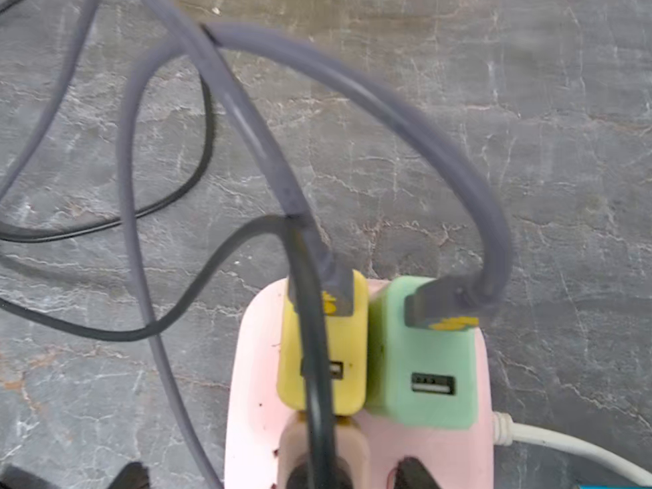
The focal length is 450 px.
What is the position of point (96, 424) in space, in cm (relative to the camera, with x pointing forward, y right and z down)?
(19.5, -10.5, 7.7)

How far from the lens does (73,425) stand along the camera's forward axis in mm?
195

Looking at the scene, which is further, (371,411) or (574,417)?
(574,417)

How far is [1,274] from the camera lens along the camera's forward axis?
21.2 centimetres

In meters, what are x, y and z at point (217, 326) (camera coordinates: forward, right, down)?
(0.208, -0.052, 0.036)

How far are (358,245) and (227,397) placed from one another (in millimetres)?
89

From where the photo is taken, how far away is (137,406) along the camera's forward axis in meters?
0.20

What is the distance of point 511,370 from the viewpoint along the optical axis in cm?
21.0

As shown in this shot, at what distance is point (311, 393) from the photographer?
0.277ft

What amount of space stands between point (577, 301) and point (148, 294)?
19.6 cm

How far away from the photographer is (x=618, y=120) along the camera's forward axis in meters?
0.24

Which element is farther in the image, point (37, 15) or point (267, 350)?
point (37, 15)

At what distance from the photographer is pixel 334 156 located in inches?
9.19

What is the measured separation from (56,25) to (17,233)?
12.5cm

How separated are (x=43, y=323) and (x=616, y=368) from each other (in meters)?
0.26

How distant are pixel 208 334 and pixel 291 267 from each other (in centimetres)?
13.8

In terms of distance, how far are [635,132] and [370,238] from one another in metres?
0.14

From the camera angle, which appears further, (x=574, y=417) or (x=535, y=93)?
(x=535, y=93)

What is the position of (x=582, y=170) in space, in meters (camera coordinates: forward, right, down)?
(0.235, 0.120, -0.033)

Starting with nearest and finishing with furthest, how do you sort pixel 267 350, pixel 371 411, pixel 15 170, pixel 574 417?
pixel 371 411 < pixel 267 350 < pixel 574 417 < pixel 15 170

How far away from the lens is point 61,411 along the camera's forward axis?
19.6 cm

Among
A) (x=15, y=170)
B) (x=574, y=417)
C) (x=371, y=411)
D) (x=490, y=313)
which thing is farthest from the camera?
(x=15, y=170)

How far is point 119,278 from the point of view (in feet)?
0.70
